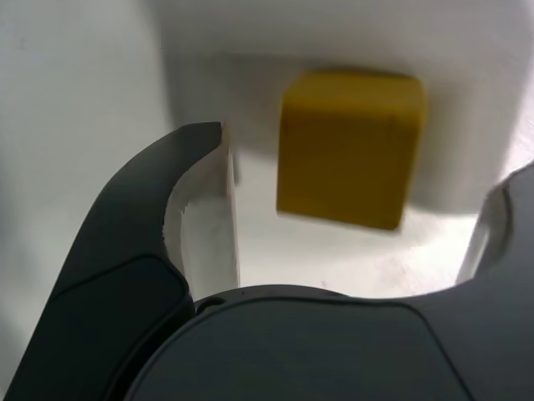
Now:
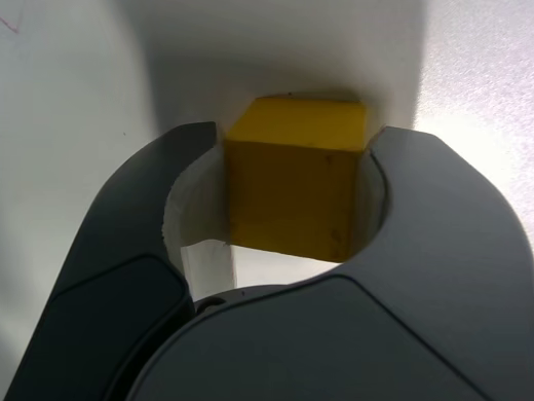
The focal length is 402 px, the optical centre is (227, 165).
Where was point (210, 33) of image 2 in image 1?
[251, 1]
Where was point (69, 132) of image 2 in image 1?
[102, 100]
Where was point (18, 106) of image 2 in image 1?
[54, 73]
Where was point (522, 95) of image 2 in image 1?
out of view
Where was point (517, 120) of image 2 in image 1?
out of view
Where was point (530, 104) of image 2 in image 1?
out of view
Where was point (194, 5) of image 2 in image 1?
out of view
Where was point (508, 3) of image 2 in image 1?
out of view
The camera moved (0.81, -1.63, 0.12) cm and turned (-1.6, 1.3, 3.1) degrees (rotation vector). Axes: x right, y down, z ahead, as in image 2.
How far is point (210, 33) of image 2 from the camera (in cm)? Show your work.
Same point in image 1: (251, 1)
Lens distortion: small
With the camera's turn undone = (251, 1) rotated by (1.6, -1.3, -3.1) degrees = (233, -13)
Parallax in y = -13 - 33 = -46 px
Pixels from centre = -13 - 165 = -178 px
Depth = (focal length * move down - pixels from centre * move ahead) / parallax = (402 * (-1.63) - (-178) * 0.12) / (-46) = (-655.26 - (-21.36)) / (-46) = -633.9 / (-46) = 13.8 cm
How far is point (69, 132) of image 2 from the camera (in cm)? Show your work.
Same point in image 1: (102, 100)
Lens distortion: small
With the camera's turn undone = (102, 100) rotated by (1.6, -1.3, -3.1) degrees = (88, 95)
Parallax in y = 95 - 132 = -37 px
Pixels from centre = 95 - 165 = -70 px
Depth = (focal length * move down - pixels from centre * move ahead) / parallax = (402 * (-1.63) - (-70) * 0.12) / (-37) = (-655.26 - (-8.4)) / (-37) = -646.86 / (-37) = 17.5 cm
